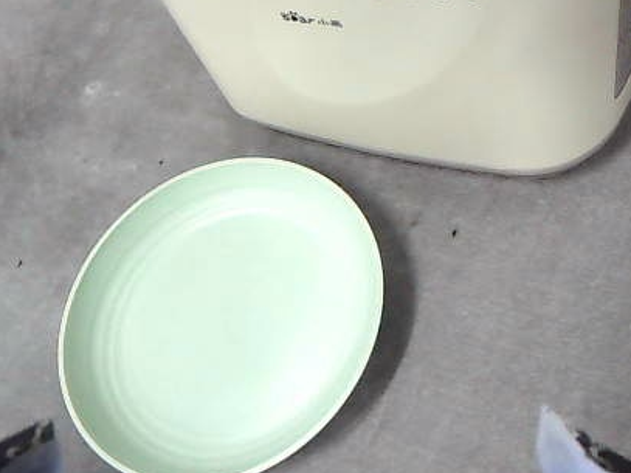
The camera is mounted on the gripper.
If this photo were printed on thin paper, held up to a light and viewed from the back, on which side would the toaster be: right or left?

left

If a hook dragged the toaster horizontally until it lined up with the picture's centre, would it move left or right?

left

